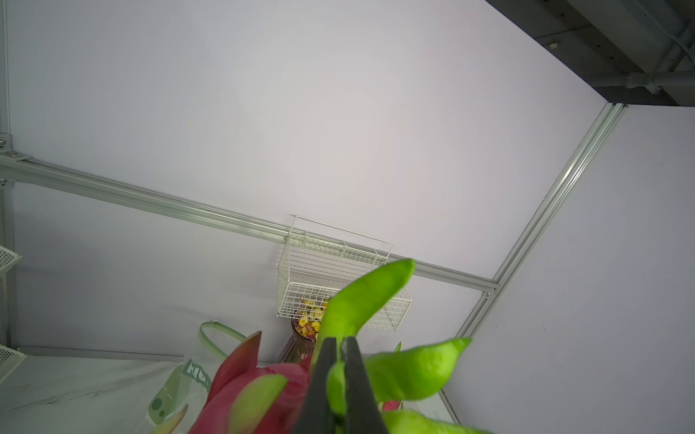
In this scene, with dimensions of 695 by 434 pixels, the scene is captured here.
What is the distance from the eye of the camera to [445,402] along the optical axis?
2.740 ft

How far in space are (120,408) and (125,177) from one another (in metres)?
0.442

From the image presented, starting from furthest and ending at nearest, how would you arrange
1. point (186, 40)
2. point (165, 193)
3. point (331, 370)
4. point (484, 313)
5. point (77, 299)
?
point (484, 313) → point (77, 299) → point (165, 193) → point (186, 40) → point (331, 370)

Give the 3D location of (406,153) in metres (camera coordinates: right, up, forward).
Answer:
(0.148, 0.130, 0.560)

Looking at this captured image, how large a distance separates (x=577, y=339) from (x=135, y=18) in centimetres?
109.0

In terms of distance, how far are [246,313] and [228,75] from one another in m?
0.518

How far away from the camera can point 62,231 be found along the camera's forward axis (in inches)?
18.56

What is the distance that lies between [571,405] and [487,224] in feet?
1.441

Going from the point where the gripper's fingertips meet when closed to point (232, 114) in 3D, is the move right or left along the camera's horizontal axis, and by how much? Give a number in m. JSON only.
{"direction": "left", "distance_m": 0.204}

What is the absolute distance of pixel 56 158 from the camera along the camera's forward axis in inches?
16.77

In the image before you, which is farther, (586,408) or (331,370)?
(586,408)

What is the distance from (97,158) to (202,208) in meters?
0.185

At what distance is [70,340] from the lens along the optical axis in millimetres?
558

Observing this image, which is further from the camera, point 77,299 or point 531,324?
point 531,324

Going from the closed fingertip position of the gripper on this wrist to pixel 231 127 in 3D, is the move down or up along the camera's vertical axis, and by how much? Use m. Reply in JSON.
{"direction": "up", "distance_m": 0.205}

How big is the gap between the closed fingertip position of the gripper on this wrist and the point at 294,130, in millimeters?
455

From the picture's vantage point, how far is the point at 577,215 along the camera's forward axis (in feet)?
2.144

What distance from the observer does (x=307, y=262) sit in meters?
0.611

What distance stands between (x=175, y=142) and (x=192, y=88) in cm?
9.8

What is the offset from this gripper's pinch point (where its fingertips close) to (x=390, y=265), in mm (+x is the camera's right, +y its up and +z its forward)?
(24, 27, 24)

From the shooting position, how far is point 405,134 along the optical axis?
0.541 m

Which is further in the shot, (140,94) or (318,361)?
(140,94)

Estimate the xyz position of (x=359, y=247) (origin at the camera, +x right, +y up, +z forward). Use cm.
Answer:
(4.4, -8.2, 62.9)

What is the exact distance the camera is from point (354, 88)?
483 mm

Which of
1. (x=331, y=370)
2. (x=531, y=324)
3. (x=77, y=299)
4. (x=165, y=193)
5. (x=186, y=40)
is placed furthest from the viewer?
(x=531, y=324)

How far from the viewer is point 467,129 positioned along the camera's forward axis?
57.0cm

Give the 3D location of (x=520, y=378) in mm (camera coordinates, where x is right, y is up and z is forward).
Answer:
(505, -437, 688)
